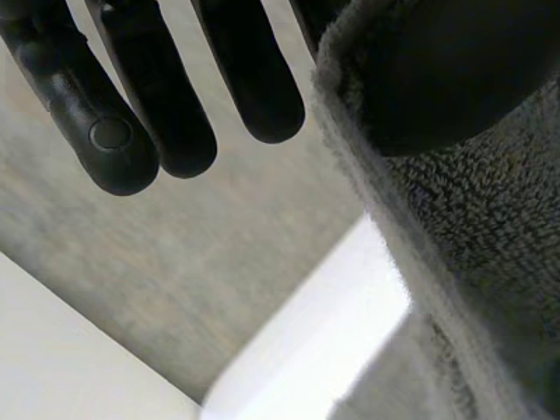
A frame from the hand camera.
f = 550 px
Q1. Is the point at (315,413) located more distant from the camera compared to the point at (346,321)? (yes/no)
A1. No

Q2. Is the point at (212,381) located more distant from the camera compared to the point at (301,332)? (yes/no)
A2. Yes

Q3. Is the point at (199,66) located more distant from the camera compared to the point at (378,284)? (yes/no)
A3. Yes

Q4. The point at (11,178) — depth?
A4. 690 mm

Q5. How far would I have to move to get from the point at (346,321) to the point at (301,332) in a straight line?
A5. 82 mm

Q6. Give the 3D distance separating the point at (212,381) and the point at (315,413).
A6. 309 mm

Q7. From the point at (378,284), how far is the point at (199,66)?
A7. 341 mm

